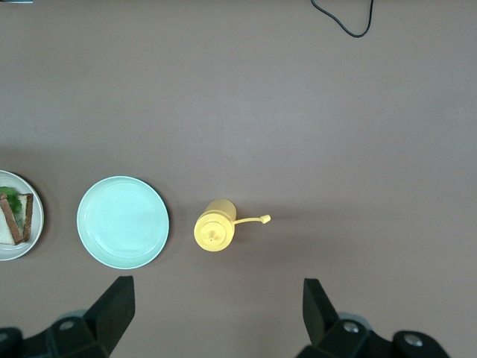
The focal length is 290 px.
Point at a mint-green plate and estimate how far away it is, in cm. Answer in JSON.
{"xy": [123, 219], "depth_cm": 62.0}
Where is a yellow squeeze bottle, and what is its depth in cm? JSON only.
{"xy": [214, 229], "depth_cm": 43.8}
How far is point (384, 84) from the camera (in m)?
0.573
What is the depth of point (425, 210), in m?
0.589
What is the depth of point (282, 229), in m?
0.607
